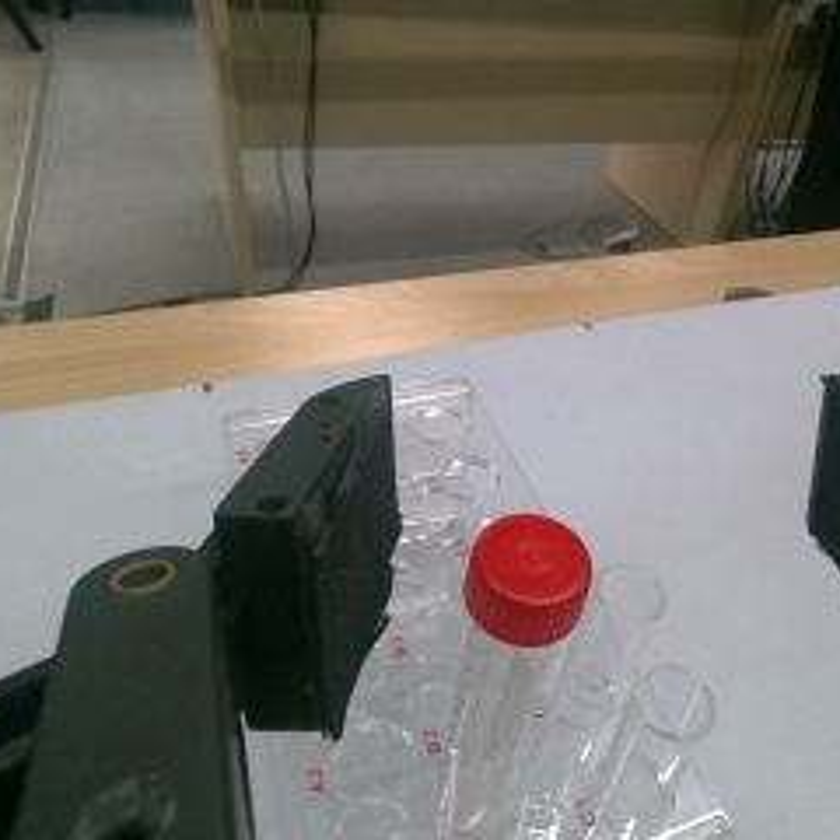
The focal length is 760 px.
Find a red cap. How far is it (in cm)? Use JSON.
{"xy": [526, 589], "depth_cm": 12.3}
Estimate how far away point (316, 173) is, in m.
2.130
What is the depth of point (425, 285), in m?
0.475
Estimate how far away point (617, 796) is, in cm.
15.6
